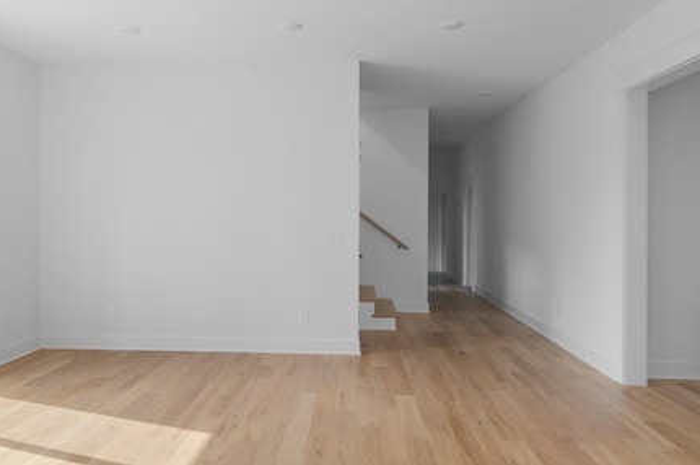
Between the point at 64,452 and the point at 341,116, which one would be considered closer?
the point at 64,452

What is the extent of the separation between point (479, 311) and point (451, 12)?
4.96 metres

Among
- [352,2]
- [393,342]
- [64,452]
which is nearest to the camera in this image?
[64,452]

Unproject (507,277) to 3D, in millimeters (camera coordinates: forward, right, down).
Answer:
(8067, 2223, 629)

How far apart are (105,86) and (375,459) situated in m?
4.41

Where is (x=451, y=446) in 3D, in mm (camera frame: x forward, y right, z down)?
(3279, 580, 1230)

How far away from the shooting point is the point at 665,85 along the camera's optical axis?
14.8ft

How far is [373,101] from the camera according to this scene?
24.0 feet

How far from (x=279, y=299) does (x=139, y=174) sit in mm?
1878

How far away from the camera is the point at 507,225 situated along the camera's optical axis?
8087mm

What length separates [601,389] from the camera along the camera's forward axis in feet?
14.7

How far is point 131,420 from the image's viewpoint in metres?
3.59

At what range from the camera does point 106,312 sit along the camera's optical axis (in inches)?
214

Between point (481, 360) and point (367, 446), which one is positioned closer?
point (367, 446)

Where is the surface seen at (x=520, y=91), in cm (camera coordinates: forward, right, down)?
(676, 204, -170)

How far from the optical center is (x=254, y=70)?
5.40 metres

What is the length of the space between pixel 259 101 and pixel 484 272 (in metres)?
5.47

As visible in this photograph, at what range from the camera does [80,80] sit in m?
5.40

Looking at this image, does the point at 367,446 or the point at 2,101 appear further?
the point at 2,101

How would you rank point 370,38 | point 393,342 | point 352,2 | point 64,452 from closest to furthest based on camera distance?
point 64,452, point 352,2, point 370,38, point 393,342

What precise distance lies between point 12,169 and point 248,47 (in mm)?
2461

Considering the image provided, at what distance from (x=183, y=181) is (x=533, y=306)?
4.38 m

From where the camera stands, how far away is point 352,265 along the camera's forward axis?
17.8 ft
